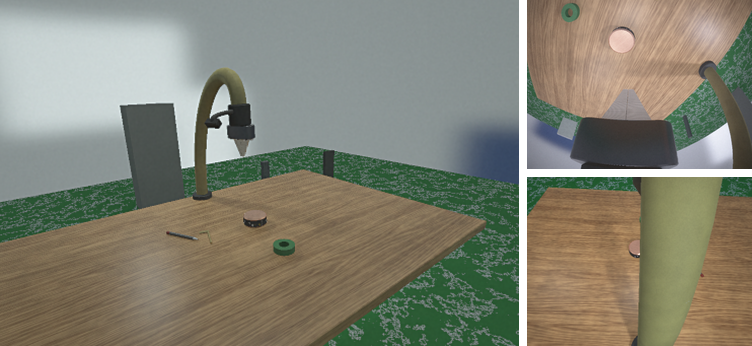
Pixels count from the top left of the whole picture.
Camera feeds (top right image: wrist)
lateral delta fingertips to the roll of tape seen at (566, 13)
Give it in cm. Roughly is fine.
Left: 23 centimeters.
Along the approach direction, how far is the roll of tape seen at (566, 13) past the fingertips in cm? Roughly is fine.
23 centimeters.
